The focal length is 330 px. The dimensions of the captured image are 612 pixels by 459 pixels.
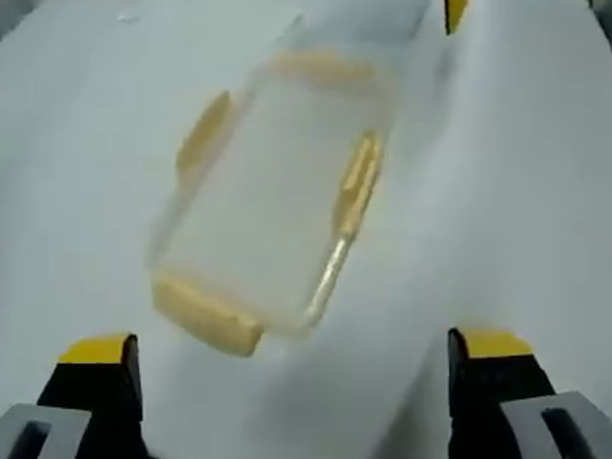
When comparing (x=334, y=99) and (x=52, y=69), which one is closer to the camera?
(x=334, y=99)

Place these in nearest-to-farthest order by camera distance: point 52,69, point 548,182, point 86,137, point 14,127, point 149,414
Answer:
point 149,414
point 548,182
point 86,137
point 14,127
point 52,69

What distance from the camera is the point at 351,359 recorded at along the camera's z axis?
152 mm

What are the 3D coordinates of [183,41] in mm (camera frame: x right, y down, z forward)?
(-121, -182, 274)

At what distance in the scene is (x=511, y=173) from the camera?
180mm

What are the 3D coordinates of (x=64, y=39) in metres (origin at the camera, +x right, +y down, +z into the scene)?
(-0.367, -0.271, 0.342)

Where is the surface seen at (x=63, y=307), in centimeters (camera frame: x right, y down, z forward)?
(-16.0, 5.9, 17.6)

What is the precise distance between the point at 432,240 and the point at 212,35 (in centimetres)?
26.8

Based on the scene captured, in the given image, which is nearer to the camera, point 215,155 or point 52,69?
point 215,155

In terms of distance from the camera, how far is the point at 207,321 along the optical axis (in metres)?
0.159

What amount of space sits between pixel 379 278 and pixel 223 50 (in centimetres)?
23.1

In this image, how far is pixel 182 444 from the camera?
140mm

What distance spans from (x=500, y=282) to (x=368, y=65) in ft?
0.592

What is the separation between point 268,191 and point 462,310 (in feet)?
0.416

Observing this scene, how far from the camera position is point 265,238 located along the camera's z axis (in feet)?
0.597

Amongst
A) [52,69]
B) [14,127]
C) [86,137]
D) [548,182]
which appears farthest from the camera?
[52,69]

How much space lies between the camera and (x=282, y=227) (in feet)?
0.602

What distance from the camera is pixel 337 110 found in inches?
8.32

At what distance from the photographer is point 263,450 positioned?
0.451 ft

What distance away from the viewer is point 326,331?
0.523ft

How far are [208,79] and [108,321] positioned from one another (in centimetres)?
19.8

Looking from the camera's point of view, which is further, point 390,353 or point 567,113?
point 567,113

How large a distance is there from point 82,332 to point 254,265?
0.122 metres
